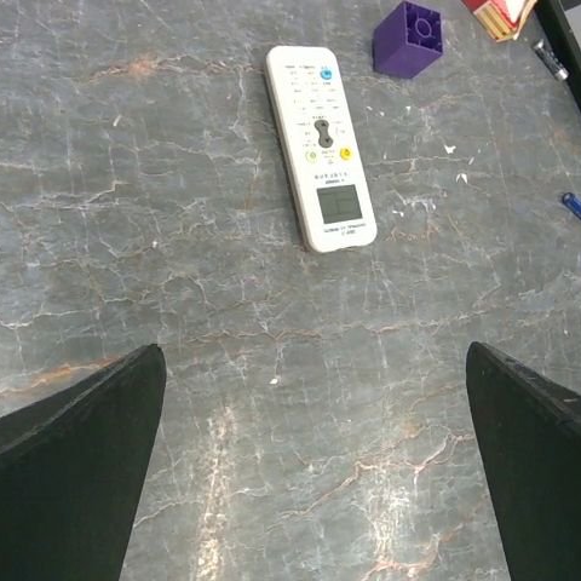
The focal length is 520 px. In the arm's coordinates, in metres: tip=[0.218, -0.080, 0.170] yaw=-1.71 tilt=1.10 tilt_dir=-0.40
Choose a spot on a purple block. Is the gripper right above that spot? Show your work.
Purple block: at (407, 36)
Going straight down, the gripper lands at: (183, 367)
Gap right in the image ≈ 0.131 m
Gap up in the image ≈ 0.219 m
Image right, in the arm's axes = (cos(yaw), sin(yaw)) = (cos(-1.71), sin(-1.71)) = (-0.139, -0.990)
Image up, in the arm's axes = (-sin(yaw), cos(yaw)) = (0.990, -0.139)
Move = gap right × image right + gap up × image up = 0.131 × (-0.139, -0.990) + 0.219 × (0.990, -0.139) = (0.199, -0.160) m
Target = tip + move = (0.218, -0.080) + (0.199, -0.160) = (0.417, -0.240) m
Length of the move = √(0.199² + (-0.160)²) = 0.255 m
Lined up (within 0.02 m)? 0.255 ≥ 0.02, so no
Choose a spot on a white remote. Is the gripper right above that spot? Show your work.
White remote: at (306, 90)
Going straight down, the gripper lands at: (183, 367)
Gap right in the image ≈ 0.064 m
Gap up in the image ≈ 0.171 m
Image right, in the arm's axes = (cos(yaw), sin(yaw)) = (cos(-1.71), sin(-1.71)) = (-0.139, -0.990)
Image up, in the arm's axes = (-sin(yaw), cos(yaw)) = (0.990, -0.139)
Move = gap right × image right + gap up × image up = 0.064 × (-0.139, -0.990) + 0.171 × (0.990, -0.139) = (0.160, -0.087) m
Target = tip + move = (0.218, -0.080) + (0.160, -0.087) = (0.378, -0.167) m
Length of the move = √(0.160² + (-0.087)²) = 0.182 m
Lined up (within 0.02 m)? 0.182 ≥ 0.02, so no
